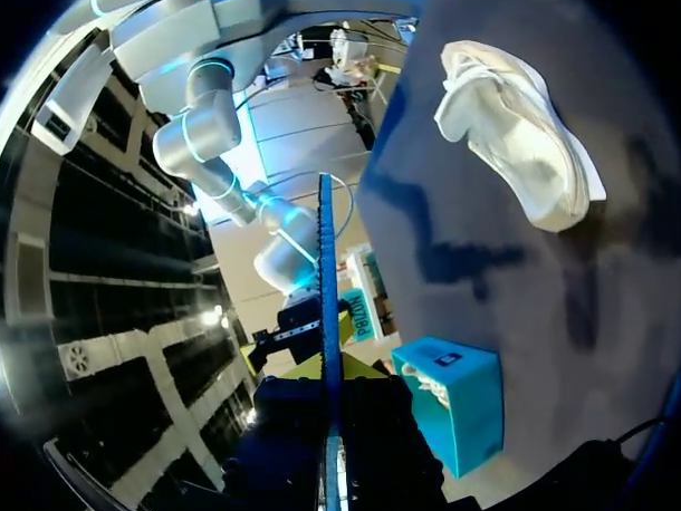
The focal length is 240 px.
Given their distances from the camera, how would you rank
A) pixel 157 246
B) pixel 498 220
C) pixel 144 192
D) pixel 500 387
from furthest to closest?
pixel 157 246 → pixel 144 192 → pixel 500 387 → pixel 498 220

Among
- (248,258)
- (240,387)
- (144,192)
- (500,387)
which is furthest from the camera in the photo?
(240,387)

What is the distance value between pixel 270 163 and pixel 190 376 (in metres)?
5.378

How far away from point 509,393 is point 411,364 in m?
0.266

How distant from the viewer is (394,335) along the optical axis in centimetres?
183.0

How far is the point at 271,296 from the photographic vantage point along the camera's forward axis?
221.5cm

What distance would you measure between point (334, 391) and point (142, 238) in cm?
582.3

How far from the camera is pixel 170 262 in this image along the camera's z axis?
15.310 feet

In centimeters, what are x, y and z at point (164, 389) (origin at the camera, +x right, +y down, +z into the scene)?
(-381.5, 289.4, 342.5)

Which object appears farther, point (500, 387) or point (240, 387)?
point (240, 387)

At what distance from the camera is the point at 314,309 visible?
1.024 feet

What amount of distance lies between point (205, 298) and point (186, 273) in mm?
969

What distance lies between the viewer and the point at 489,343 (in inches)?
15.90

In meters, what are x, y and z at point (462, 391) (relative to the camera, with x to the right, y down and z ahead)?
(0.236, 0.256, 0.352)

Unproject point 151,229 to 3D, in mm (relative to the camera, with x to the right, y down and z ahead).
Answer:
(-4406, -659, 4189)

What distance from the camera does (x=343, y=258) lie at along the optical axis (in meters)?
2.074

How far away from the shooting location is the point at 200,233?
5.935 metres

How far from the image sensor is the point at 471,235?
16.05 inches

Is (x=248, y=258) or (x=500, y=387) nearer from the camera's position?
(x=500, y=387)

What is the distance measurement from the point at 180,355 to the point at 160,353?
642mm

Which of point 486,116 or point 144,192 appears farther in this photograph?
point 144,192

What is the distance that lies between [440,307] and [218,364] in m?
6.899

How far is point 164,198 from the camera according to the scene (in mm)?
4614
